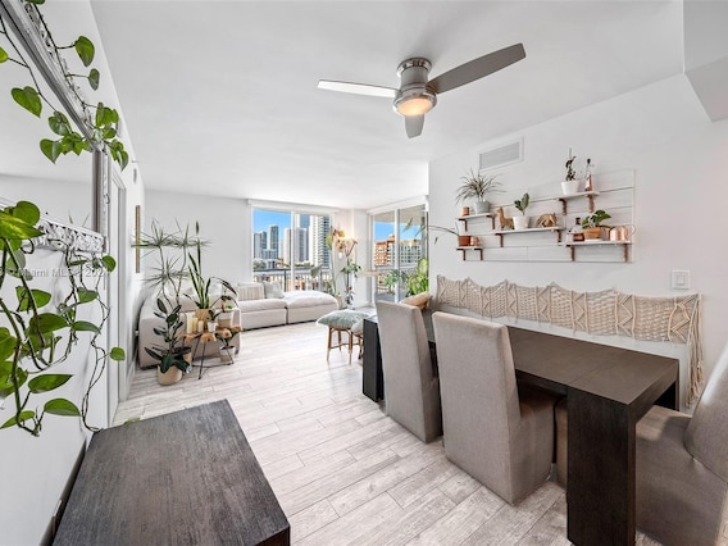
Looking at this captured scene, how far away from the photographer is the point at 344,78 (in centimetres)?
213

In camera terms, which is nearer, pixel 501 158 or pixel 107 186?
pixel 107 186

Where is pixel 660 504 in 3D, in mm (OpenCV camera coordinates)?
(1342, 1049, 1475)

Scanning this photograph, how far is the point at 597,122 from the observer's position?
2554mm

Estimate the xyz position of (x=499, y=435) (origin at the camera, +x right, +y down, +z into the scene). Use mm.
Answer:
(702, 846, 1672)

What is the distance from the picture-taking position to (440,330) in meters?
1.85

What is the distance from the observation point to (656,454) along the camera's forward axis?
150cm

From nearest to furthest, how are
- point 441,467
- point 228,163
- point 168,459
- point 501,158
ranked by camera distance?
point 168,459, point 441,467, point 501,158, point 228,163

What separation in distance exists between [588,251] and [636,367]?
1.13 m

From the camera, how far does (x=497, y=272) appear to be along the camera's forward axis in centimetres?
324

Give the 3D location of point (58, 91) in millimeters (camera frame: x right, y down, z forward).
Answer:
(-908, -538, 908)

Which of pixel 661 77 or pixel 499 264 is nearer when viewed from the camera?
pixel 661 77

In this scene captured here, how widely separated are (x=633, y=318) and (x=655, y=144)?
4.12ft

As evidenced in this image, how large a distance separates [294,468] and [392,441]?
27.3 inches

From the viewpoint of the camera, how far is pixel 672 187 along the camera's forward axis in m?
2.25

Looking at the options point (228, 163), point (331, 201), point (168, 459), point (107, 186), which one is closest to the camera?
point (168, 459)

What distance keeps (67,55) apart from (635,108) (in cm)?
336

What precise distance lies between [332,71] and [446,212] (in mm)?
2143

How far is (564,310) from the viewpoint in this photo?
9.00ft

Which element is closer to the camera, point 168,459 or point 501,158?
point 168,459

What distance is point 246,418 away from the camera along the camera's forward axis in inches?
99.3

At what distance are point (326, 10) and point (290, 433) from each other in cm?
262

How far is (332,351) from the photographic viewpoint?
422 centimetres
